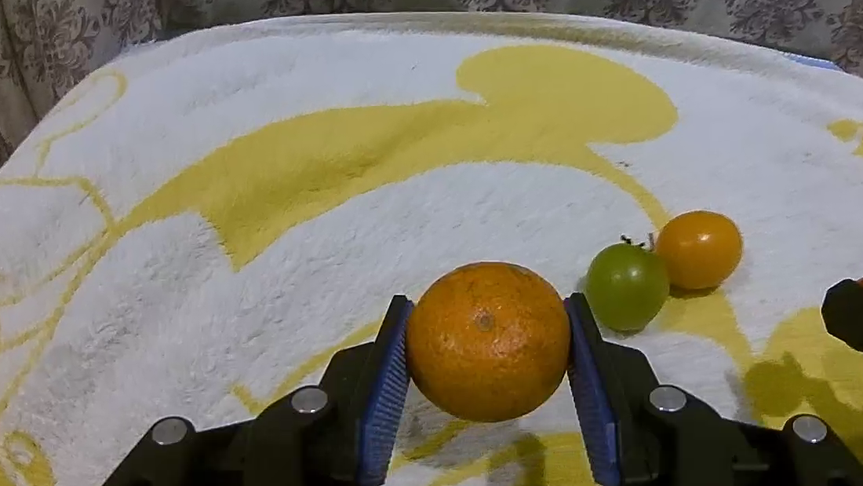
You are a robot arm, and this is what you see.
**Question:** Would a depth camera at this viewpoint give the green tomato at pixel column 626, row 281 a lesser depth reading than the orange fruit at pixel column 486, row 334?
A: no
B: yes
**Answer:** A: no

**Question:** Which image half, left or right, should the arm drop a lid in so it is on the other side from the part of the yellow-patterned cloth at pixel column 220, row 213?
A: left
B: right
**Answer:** B: right

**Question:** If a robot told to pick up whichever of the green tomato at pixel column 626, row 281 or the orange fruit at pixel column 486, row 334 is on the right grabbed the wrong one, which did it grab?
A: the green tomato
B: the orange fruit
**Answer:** B: the orange fruit

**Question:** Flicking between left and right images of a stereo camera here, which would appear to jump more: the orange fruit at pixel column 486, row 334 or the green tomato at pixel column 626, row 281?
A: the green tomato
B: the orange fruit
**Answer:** B: the orange fruit

